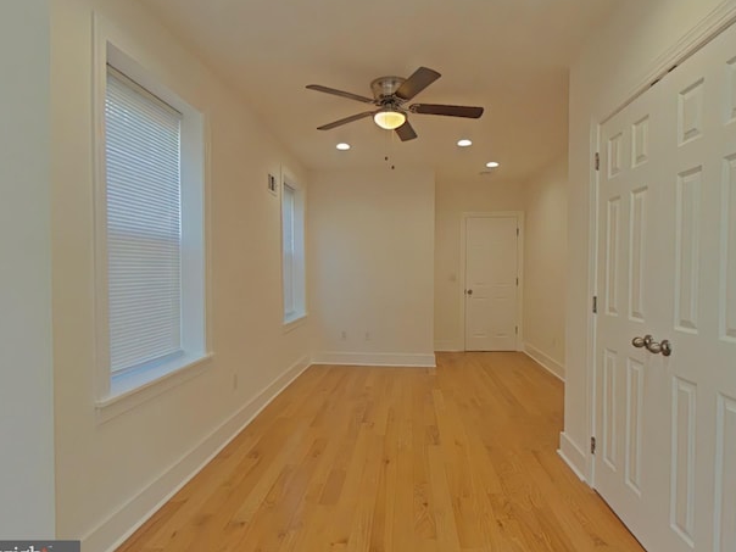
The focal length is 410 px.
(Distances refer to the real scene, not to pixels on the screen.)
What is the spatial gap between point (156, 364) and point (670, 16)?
3037 millimetres

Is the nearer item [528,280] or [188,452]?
[188,452]

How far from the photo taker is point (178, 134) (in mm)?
2664

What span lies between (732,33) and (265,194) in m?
3.36

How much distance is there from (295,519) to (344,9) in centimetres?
260

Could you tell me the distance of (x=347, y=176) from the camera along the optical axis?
18.1 ft

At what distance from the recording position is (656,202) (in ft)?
5.75

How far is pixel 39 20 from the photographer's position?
149 cm

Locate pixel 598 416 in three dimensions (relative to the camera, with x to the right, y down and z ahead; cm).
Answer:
(128, 78, 225)

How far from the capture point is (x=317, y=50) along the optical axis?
2.52 m

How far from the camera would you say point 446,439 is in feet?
9.93

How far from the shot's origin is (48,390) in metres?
1.50

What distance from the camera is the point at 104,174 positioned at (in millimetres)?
1840

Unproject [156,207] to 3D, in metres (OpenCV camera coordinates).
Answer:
(-1.24, -0.40, 2.45)

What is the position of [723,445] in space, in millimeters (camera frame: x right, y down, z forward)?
(1184, 565, 1346)

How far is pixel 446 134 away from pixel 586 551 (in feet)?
11.2

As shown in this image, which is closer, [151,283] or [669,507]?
[669,507]

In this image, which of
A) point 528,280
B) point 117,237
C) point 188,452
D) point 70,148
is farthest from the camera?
point 528,280

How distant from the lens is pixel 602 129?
228 centimetres

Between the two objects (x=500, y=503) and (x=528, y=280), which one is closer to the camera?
(x=500, y=503)

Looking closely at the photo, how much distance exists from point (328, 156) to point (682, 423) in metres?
4.22

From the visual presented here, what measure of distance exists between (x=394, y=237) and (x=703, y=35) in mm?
4074

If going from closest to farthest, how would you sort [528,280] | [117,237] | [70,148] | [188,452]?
[70,148], [117,237], [188,452], [528,280]
